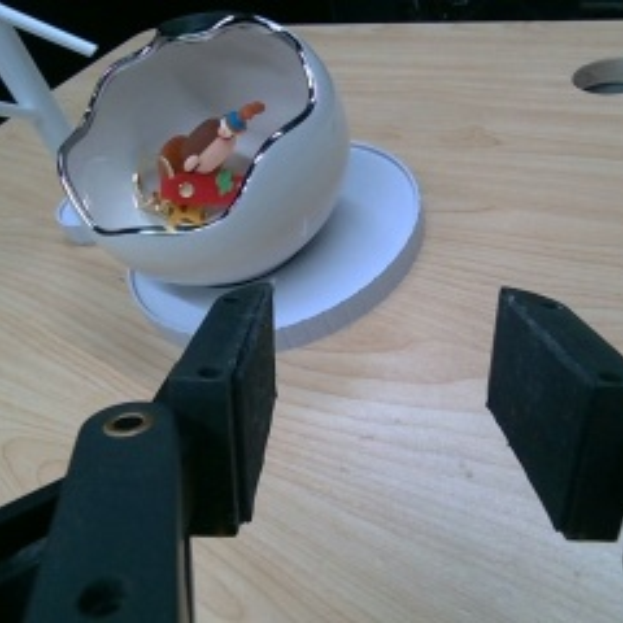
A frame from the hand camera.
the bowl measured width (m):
0.126
